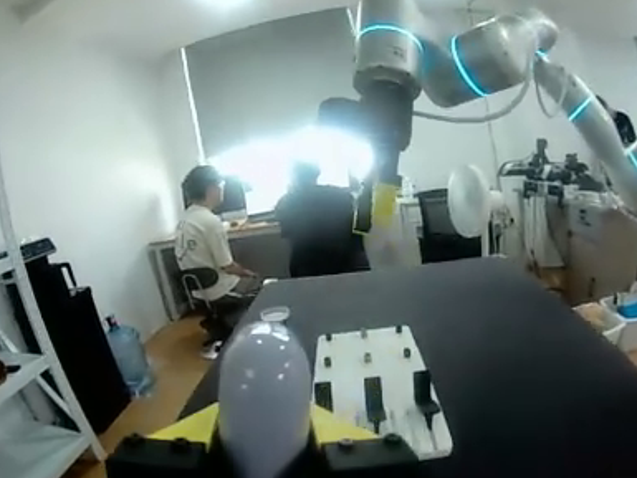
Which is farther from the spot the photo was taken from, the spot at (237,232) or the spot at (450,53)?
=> the spot at (237,232)
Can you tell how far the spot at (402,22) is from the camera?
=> 41 centimetres
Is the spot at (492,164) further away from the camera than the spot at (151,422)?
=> yep
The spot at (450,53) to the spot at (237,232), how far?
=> 215 centimetres
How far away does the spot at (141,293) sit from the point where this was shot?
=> 236 centimetres
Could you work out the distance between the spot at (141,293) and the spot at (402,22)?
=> 253 centimetres
